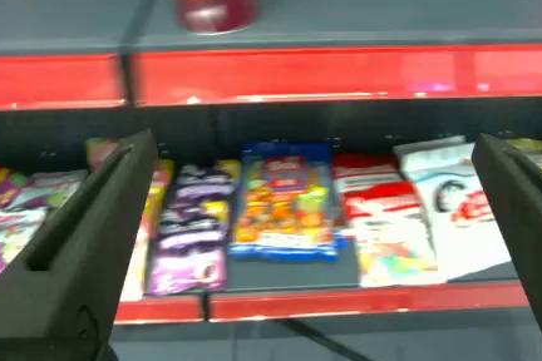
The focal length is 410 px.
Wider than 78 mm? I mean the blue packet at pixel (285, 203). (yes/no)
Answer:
yes
